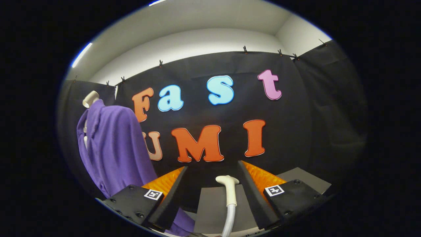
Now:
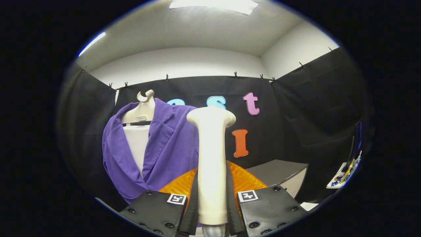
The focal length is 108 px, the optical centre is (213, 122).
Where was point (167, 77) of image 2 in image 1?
[161, 62]
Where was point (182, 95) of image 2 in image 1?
[178, 80]
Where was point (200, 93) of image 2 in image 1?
[199, 74]
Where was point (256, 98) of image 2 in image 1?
[275, 78]
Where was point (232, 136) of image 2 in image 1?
[243, 129]
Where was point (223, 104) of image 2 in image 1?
[230, 86]
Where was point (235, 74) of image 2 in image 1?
[244, 49]
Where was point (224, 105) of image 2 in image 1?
[231, 87]
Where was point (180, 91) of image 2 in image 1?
[176, 75]
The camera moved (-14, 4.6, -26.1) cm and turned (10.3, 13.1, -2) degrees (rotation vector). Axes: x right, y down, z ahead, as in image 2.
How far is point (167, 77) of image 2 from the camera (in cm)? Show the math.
In image 1: (161, 62)
Lens distortion: too large to triangulate
Depth ~ 104.9 cm
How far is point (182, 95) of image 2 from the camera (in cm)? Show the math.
In image 1: (178, 80)
Lens distortion: too large to triangulate
Depth ~ 99.7 cm
